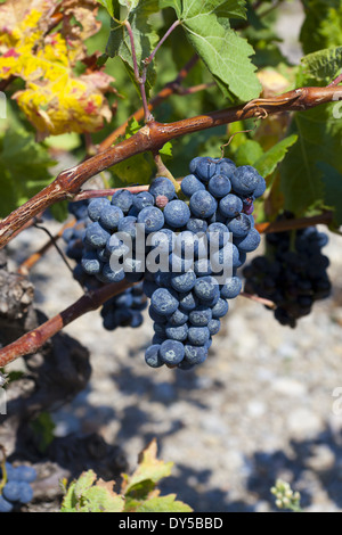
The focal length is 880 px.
distance from the bunch of blue grapes near x=174, y=237 to the spot at x=130, y=236 is roughly 1.0 inches
From the look of it, the bunch of blue grapes near x=174, y=237 is 19.9 inches from the camera.
A straight line from the spot at x=198, y=282 to the spot at x=245, y=188 would be 2.4 inches long.
